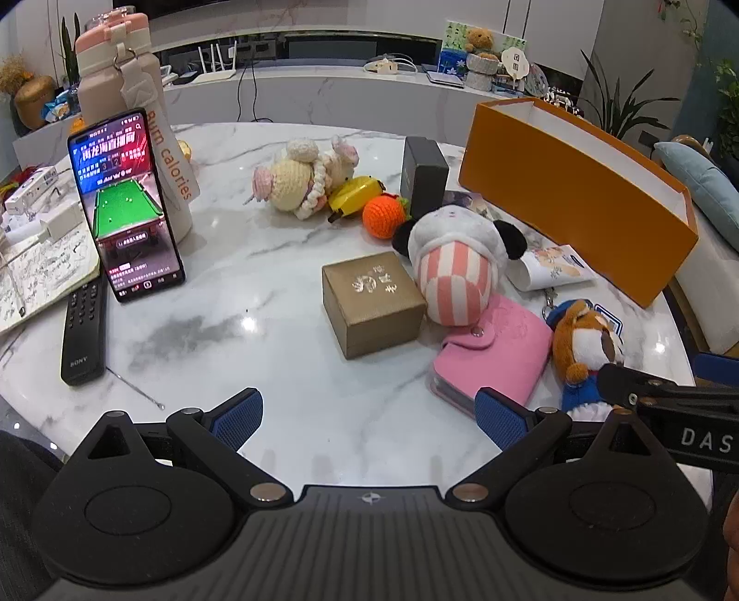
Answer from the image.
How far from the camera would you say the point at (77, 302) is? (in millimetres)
Close to 243 millimetres.
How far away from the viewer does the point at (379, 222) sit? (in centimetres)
Roughly 31.7 centimetres from the viewpoint.
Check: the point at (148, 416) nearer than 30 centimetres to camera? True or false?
True
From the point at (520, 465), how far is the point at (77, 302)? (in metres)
I get 0.364 metres.
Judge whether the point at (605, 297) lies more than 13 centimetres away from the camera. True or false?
True
